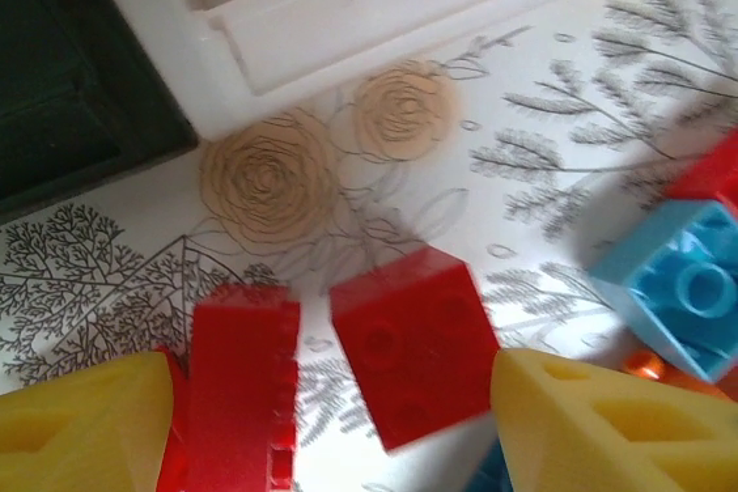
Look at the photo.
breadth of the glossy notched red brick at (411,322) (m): 0.03
